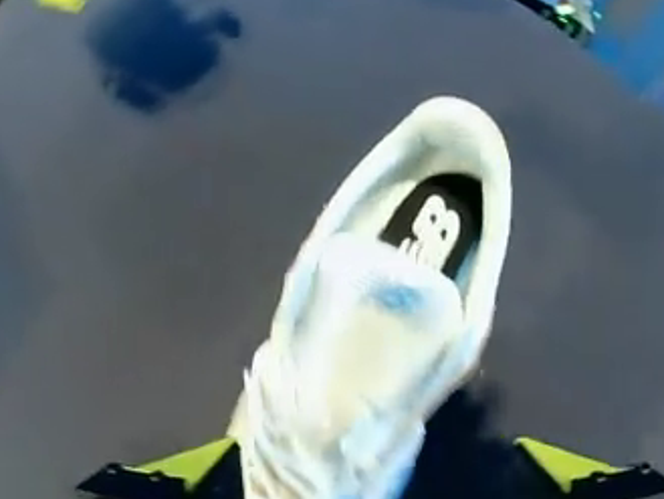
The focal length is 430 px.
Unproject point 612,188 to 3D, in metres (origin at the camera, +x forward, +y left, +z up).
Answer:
(0.276, -0.214, 0.051)

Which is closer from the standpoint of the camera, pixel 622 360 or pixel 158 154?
pixel 622 360

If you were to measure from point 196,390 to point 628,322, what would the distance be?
1.024 ft

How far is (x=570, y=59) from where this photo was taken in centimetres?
31.4

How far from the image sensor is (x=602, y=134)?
0.290 m

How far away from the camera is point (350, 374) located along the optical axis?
0.578ft

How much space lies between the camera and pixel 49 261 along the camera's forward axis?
0.327m

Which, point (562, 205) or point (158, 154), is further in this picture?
point (158, 154)

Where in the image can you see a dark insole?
(434,221)

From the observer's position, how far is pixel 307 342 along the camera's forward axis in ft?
0.603

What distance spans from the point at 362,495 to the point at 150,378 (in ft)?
0.611

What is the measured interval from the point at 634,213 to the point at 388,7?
282mm

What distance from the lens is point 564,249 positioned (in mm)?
269

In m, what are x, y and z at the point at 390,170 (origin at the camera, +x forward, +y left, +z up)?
(0.220, -0.030, 0.041)

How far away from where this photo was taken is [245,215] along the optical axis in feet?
1.013

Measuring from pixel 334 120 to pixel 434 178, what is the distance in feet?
0.366

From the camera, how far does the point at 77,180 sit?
1.137 feet

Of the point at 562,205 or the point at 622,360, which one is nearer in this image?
the point at 622,360
